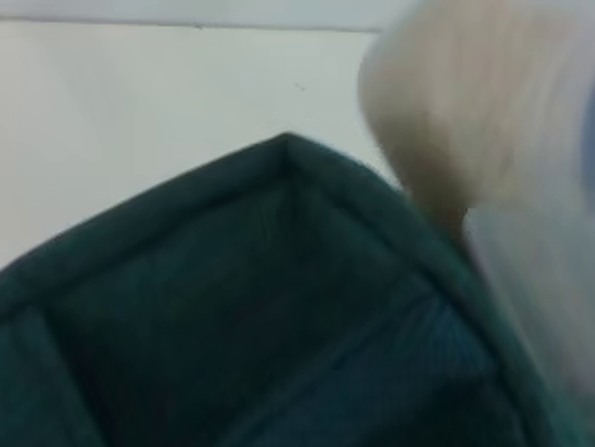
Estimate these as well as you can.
I wonder if the point at (x=179, y=19) is further away from the camera than the point at (x=41, y=130).
Answer:
Yes
Camera-to-point at (x=219, y=136) range (cm)?
Answer:
60.1 centimetres
The point at (x=41, y=94) — depth (cm)?
Answer:
53.6 centimetres
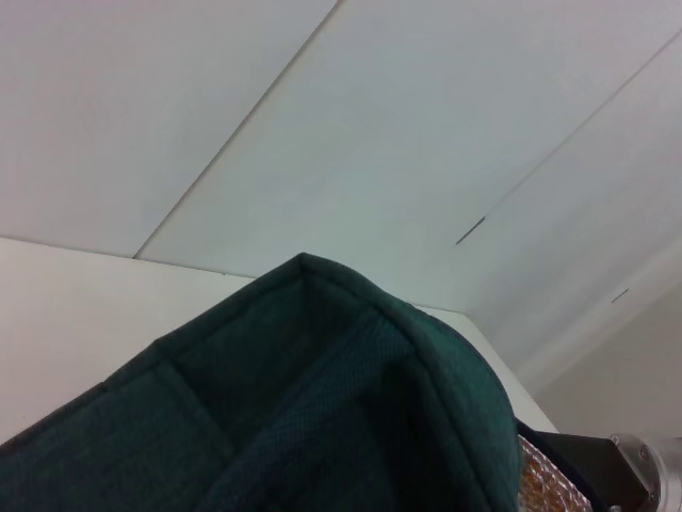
I wonder if the wall seen at (x=426, y=129) is further away from the camera than the point at (x=588, y=260).
Answer:
No
Camera-to-point at (x=290, y=222) range (cm)?
Answer:
54.2 centimetres
The worktop seen at (x=65, y=309) — depth (cm)?
Answer:
39.4 centimetres
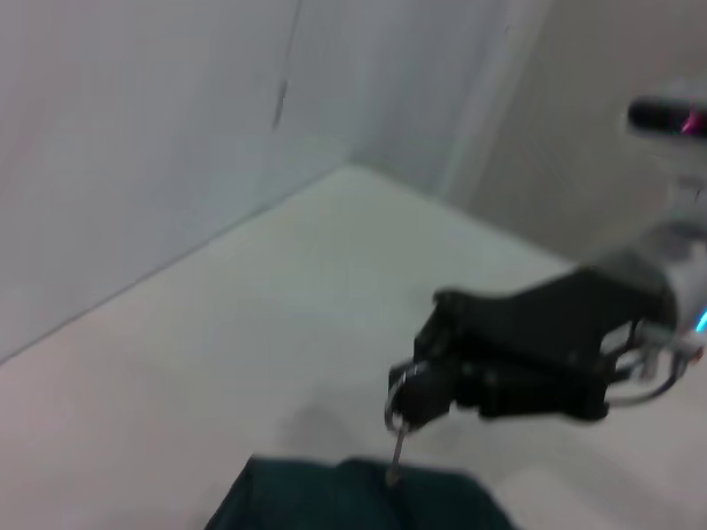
I wonder if the point at (x=30, y=49) is further away from the camera than the point at (x=296, y=35).
Answer:
No
Camera-to-point at (x=594, y=246) range (cm)?
Answer:
156.4 centimetres
The point at (x=364, y=152) — depth (cm)?
Answer:
93.1 centimetres
